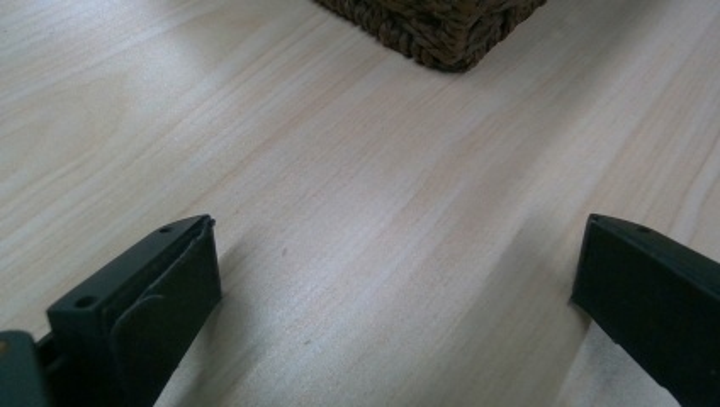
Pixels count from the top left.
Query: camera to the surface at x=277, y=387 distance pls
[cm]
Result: around 9.9 cm
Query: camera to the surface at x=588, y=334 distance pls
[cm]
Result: around 10.3 cm
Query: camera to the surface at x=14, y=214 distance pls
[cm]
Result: around 12.9 cm
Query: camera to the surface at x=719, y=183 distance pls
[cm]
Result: around 11.8 cm
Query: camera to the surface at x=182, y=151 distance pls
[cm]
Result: around 13.8 cm
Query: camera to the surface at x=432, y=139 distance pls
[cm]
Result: around 13.4 cm
